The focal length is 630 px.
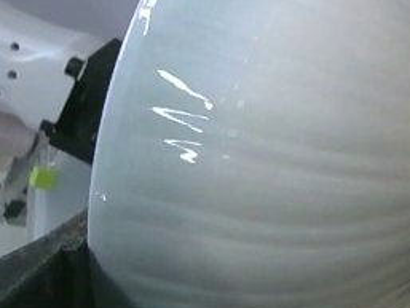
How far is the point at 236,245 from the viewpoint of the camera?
0.104 m

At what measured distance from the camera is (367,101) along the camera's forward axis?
101 millimetres

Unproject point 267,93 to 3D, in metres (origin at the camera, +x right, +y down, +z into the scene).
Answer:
(0.010, -0.010, 0.100)

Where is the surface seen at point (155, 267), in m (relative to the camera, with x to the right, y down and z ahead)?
(-0.008, 0.019, 0.109)

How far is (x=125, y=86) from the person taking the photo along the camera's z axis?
10.5 centimetres

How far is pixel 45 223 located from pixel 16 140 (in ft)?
1.265

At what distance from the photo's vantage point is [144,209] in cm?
10.6

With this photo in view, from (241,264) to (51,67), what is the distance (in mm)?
331

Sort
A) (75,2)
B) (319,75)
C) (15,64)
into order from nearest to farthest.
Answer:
(319,75), (15,64), (75,2)

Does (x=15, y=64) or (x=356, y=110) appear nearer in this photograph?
(x=356, y=110)

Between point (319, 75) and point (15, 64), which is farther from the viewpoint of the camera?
point (15, 64)

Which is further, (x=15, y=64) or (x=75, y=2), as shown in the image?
(x=75, y=2)

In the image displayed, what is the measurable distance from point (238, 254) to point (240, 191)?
0.035ft

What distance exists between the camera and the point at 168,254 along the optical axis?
0.351 feet

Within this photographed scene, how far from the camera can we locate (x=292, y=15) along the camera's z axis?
0.101 metres

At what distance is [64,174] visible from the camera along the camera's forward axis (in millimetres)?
899

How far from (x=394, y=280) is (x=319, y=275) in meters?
0.016

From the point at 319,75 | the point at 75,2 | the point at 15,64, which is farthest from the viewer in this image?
the point at 75,2

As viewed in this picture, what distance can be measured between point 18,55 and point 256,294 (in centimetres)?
34.2

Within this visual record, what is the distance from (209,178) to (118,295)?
0.028 meters

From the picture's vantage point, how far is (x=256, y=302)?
10.7cm

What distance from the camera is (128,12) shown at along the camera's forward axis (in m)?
0.772

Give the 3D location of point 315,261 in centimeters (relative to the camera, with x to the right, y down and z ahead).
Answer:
(1.8, 1.8, 10.5)
